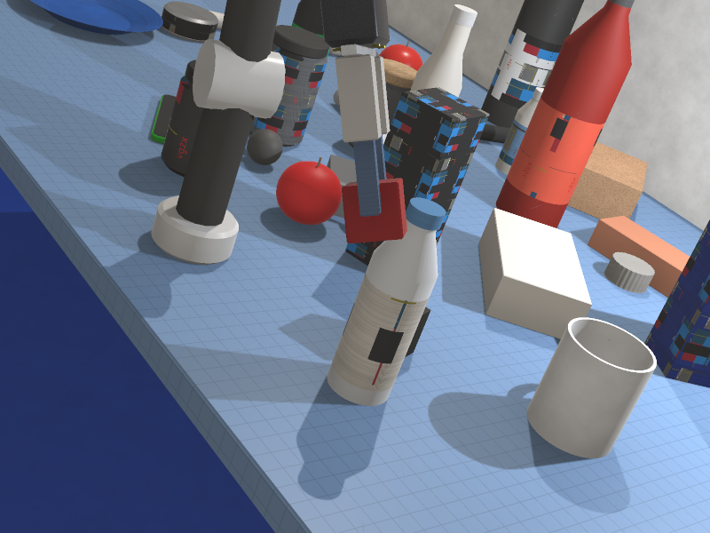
[request] In this image, which is closer: the plate at (104, 15) or the block at (380, 223)? Use a full sentence.
[reply] Of the plate at (104, 15) and the block at (380, 223), the one in front from the camera's view is the block.
[request] Estimate the camera's range to the bottle at (570, 116). Use a full sentence.
[reply] The estimated depth of the bottle at (570, 116) from the camera is 1.30 m.
[request] What margin of depth does the point at (58, 497) have over the point at (605, 336)? Use a full sentence.
[reply] Relative to the point at (605, 336), the point at (58, 497) is further back by 1.03 m.
[request] Camera distance of the point at (293, 156)? Use a full sentence.
[reply] The point at (293, 156) has a depth from the camera of 1.31 m.
[request] What distance separates the point at (290, 145) from the camera? Use a full sentence.
[reply] The estimated depth of the point at (290, 145) from the camera is 1.33 m.
[request] Does the point at (287, 176) appear closer to the camera than the point at (440, 9) in this picture? Write 1 for yes and 0 for no.
[reply] 1
[request] Estimate the distance between the camera and the point at (331, 371). Tell me briefly.
[reply] The point at (331, 371) sits 0.88 m from the camera.
